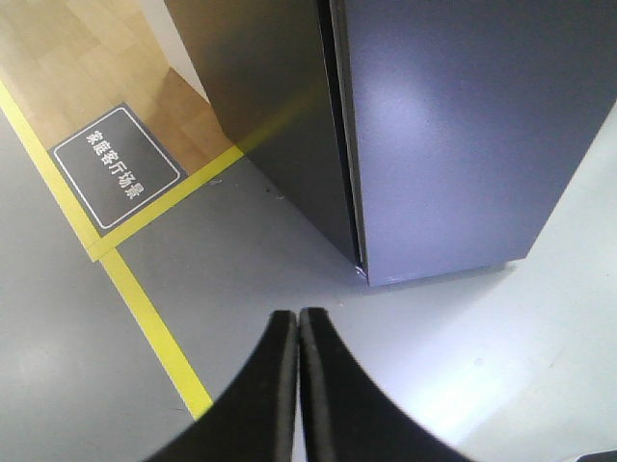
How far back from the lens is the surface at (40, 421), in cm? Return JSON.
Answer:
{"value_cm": 113.9}
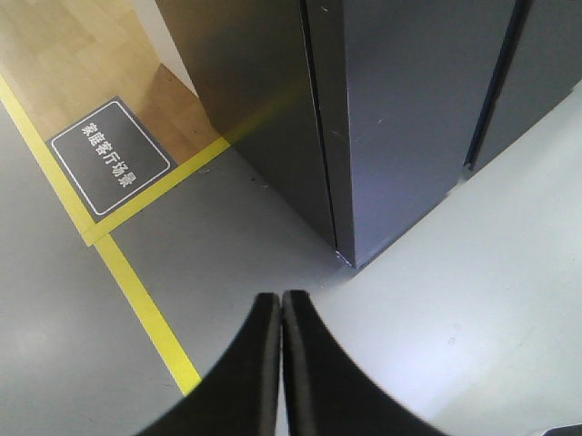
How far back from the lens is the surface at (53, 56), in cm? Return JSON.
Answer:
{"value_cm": 170.7}
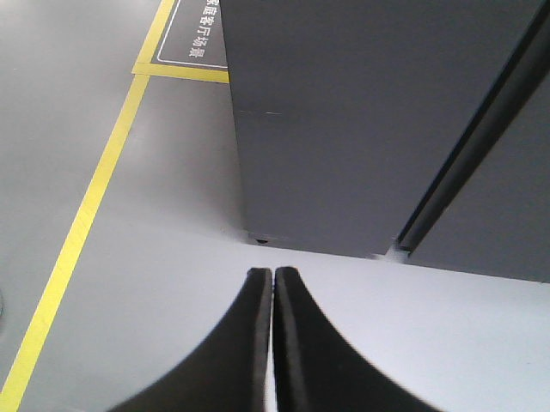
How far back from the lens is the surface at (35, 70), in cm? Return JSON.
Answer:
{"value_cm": 150.4}
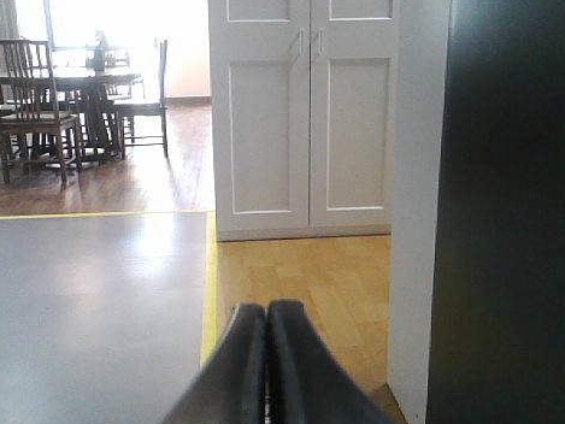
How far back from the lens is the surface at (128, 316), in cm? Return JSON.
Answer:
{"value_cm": 204.6}
